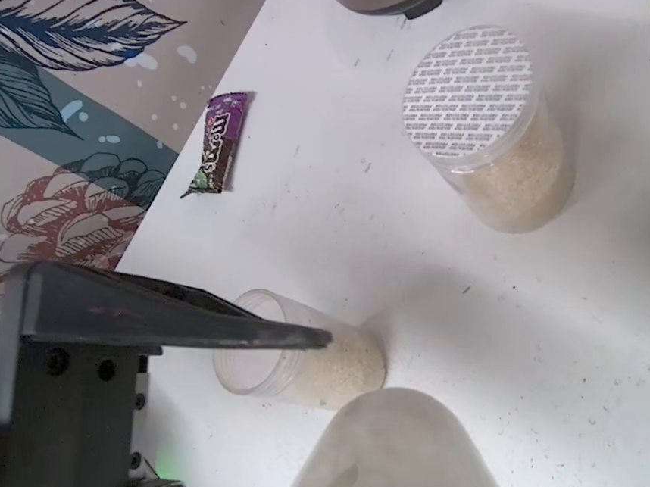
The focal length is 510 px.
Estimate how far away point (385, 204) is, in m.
0.462
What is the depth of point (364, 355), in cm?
38.9
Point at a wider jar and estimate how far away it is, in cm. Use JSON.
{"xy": [481, 126], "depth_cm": 29.1}
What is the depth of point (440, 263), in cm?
41.8
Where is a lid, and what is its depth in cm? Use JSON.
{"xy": [470, 82], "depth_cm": 30.2}
